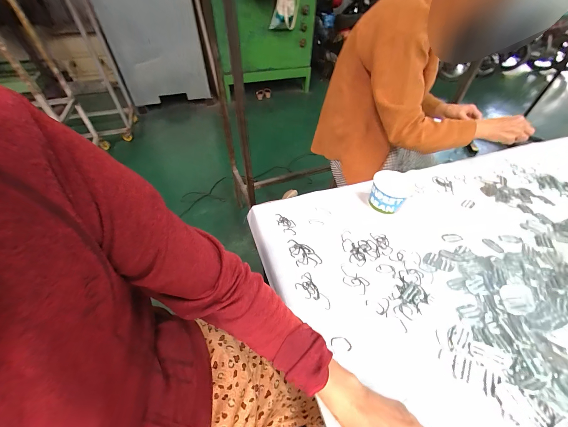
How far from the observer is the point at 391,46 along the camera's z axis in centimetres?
57.8

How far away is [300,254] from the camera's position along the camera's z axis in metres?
0.511

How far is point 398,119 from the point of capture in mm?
651

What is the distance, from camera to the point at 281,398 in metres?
0.442

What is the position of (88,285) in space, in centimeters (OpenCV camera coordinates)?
(-14.0, 5.2, 17.0)

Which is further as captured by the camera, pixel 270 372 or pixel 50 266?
pixel 270 372

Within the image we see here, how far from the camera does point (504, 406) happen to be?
339mm

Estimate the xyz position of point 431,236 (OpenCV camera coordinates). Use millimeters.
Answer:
(344, 54, 558)

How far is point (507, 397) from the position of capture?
344mm

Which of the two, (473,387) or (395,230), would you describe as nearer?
(473,387)

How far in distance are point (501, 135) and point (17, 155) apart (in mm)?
950

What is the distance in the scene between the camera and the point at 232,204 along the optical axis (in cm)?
171.2

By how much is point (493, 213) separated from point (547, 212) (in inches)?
6.01

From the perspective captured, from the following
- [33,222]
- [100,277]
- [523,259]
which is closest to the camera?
[33,222]

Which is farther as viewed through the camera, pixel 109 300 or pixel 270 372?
pixel 270 372

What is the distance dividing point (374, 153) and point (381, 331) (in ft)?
1.807

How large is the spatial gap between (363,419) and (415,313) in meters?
0.225

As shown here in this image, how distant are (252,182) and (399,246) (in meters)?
0.719

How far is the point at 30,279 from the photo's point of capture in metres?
0.135

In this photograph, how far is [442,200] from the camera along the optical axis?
648 mm

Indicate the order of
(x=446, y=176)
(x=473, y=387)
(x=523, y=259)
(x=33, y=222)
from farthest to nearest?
(x=446, y=176)
(x=523, y=259)
(x=473, y=387)
(x=33, y=222)

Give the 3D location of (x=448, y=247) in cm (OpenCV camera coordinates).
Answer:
(37.0, 7.7, 53.7)

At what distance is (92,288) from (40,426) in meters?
0.086
